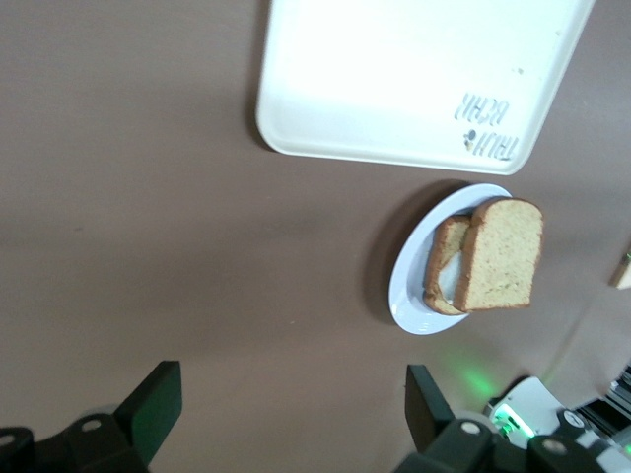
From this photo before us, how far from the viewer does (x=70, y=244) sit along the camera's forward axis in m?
0.293

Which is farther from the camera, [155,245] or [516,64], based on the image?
[516,64]

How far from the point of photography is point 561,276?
28.99 inches

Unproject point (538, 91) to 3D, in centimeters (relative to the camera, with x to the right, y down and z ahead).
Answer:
(27.4, -18.6, 47.1)

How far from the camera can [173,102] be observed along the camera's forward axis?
28.5cm

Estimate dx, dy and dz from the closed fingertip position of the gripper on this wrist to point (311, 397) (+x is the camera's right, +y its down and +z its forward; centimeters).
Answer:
(0.0, 15.3, 35.7)

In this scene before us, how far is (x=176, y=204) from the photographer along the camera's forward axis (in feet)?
1.049

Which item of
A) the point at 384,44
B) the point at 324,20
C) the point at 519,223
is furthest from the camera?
the point at 519,223

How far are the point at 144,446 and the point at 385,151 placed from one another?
13.47 inches

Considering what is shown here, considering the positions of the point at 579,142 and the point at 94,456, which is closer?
the point at 94,456

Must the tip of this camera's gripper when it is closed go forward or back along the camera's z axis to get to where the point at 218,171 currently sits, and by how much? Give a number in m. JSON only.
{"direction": "forward", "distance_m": 0.160}

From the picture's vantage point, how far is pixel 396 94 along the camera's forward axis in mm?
374

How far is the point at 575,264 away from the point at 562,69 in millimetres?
428

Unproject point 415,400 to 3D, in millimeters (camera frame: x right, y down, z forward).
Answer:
(35, 57, 136)

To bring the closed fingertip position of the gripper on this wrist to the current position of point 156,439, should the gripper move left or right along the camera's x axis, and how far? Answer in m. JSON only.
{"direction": "left", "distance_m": 0.046}

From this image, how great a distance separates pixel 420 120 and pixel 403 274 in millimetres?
176

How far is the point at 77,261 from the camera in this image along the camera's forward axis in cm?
30.1

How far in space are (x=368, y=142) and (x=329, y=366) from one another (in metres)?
0.298

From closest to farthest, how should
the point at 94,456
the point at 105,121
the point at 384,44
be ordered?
the point at 94,456, the point at 105,121, the point at 384,44

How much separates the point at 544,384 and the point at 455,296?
702 mm

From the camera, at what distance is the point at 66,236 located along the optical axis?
290 mm

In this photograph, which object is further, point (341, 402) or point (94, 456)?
point (341, 402)

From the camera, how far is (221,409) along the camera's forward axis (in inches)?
17.65

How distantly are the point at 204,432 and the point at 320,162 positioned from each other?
0.344 meters

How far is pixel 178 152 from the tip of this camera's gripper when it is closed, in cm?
21.6

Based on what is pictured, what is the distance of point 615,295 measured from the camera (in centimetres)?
92.6

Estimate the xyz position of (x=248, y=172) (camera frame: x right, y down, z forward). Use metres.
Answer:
(-0.062, -0.060, 0.338)
